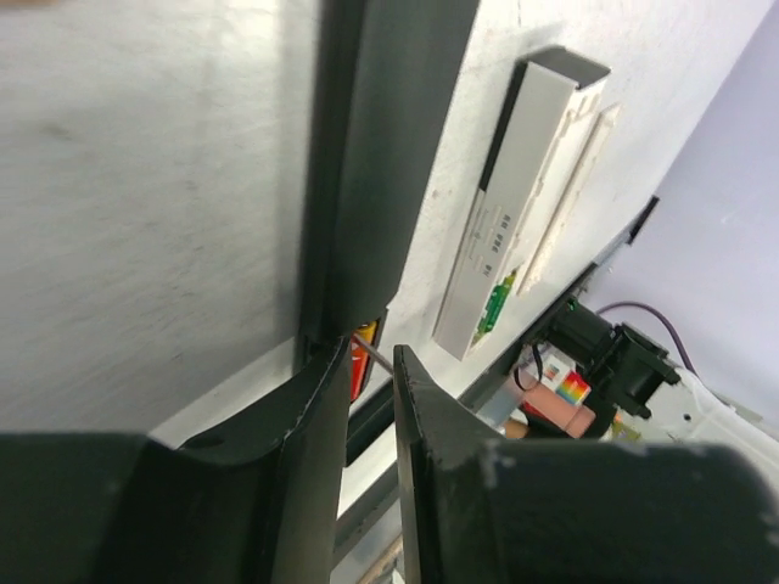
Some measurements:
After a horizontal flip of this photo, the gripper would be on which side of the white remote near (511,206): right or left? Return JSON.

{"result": "right"}

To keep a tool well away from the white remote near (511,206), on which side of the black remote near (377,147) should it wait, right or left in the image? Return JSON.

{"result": "left"}

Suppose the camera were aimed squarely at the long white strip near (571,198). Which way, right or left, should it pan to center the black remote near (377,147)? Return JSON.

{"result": "left"}

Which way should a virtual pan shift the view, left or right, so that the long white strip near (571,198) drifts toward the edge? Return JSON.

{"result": "left"}

